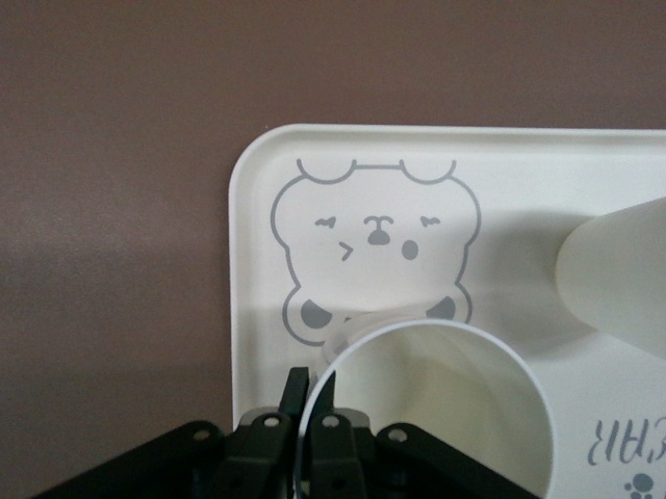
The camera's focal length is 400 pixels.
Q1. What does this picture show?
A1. A black gripper holds the rim of a white cup over a white tray printed with a grey cartoon animal, with another white object to the right.

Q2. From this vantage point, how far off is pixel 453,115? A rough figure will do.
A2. 20cm

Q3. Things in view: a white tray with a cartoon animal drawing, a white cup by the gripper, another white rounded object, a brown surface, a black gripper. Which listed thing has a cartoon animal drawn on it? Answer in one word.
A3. Tray

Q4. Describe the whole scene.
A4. A white tray with rounded corners rests on a plain brown surface, decorated with an upside-down grey cartoon animal, some lettering and a paw print. A black gripper at the bottom has its fingers on the rim of an open white cup. Another smooth white object, partly out of frame, is at the right and casts a soft shadow on the tray.

